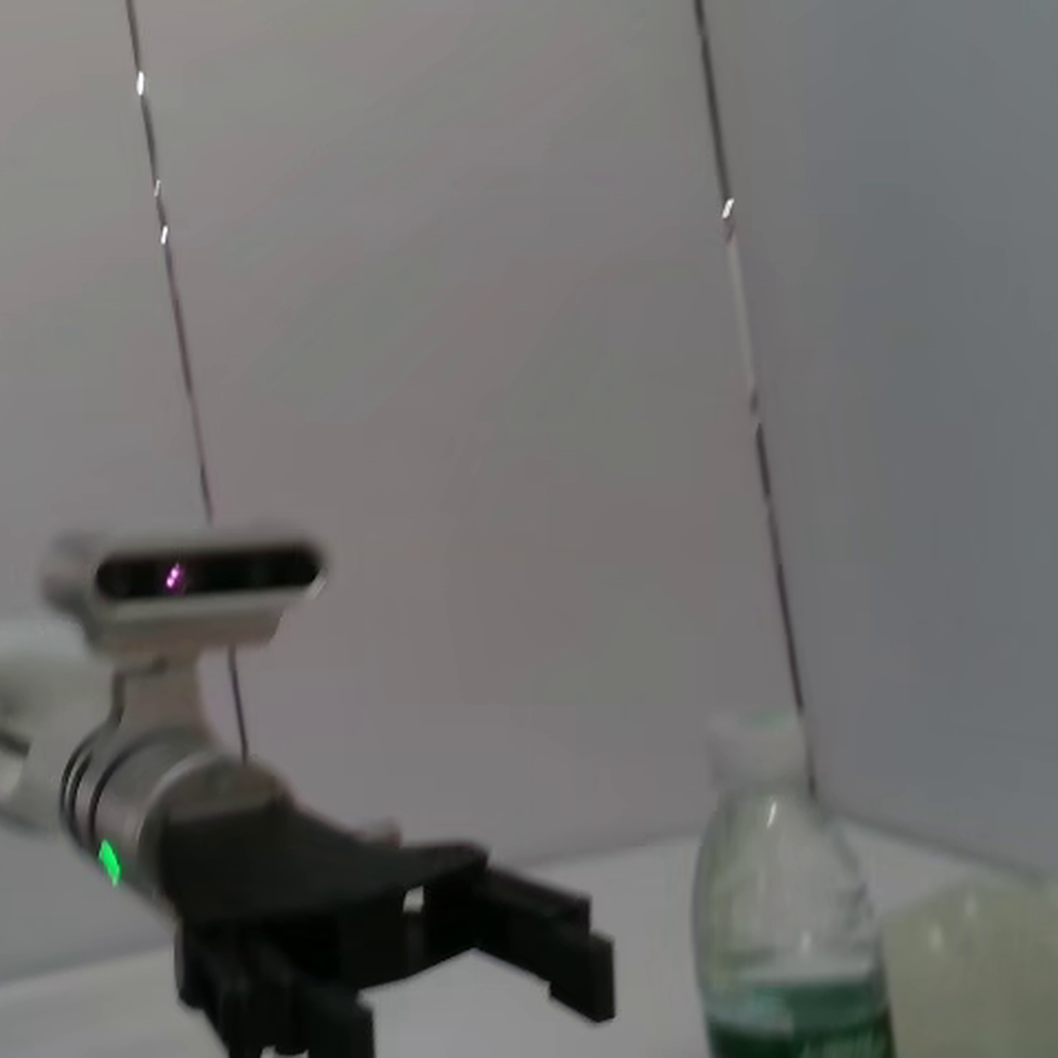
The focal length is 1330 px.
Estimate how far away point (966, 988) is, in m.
0.554
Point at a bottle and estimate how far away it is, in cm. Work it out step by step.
Position in the image: (792, 986)
Opposite edges: (695, 900), (863, 880)
Size in the image = sqrt((863 - 695)**2 + (900 - 880)**2) = 169 px
True size ~ 5.3 cm
Depth = focal length * true size / size in the image = 1330 * 5.3 / 169 = 41.7 cm
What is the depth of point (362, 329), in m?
0.905
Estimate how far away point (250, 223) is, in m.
0.887
